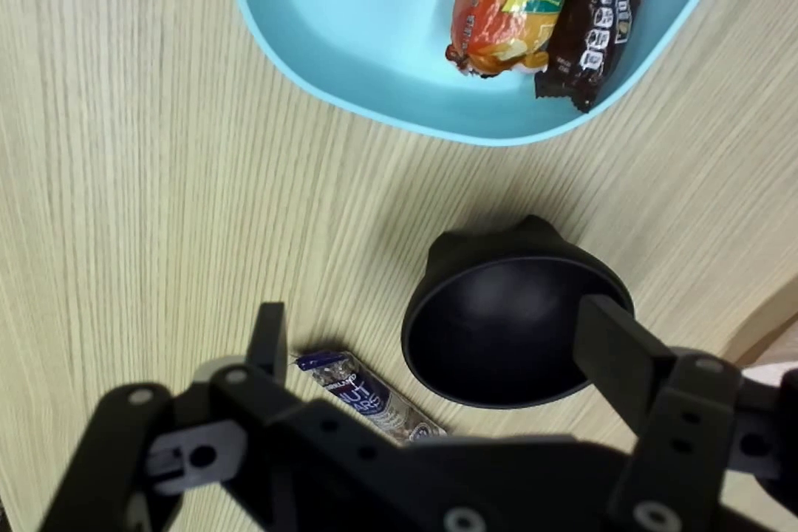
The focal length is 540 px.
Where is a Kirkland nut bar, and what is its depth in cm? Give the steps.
Position in the image: (592, 28)
Edge pixels: (552, 34), (618, 60)
Size in pixels = sqrt((618 - 552)^2 + (60 - 34)^2) = 71 px
True size: about 2.9 cm
Distance = focal length * true size / size in pixels = 540 * 2.9 / 71 = 22.1 cm
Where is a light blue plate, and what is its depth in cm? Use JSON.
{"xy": [356, 49], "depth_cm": 26.0}
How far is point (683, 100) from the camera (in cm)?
26.9
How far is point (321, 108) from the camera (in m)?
0.281
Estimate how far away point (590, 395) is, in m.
0.416
